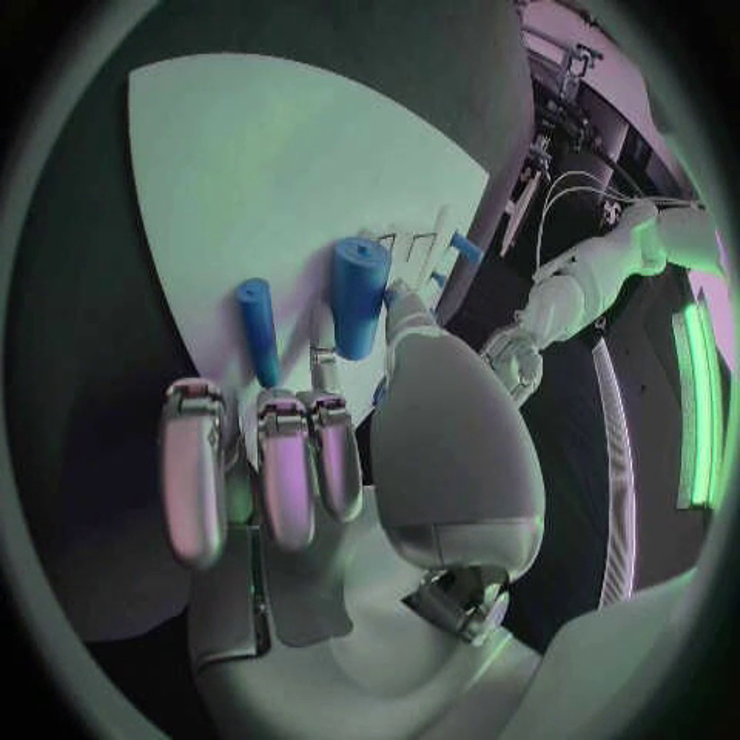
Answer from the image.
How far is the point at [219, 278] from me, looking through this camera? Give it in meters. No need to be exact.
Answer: 0.07 m
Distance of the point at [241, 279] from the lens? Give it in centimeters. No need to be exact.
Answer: 8 cm
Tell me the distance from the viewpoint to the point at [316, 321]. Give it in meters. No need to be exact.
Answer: 0.13 m
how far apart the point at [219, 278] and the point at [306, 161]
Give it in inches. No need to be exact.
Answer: 2 in
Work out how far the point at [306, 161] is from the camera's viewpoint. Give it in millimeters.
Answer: 71 mm
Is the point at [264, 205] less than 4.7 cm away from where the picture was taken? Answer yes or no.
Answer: no
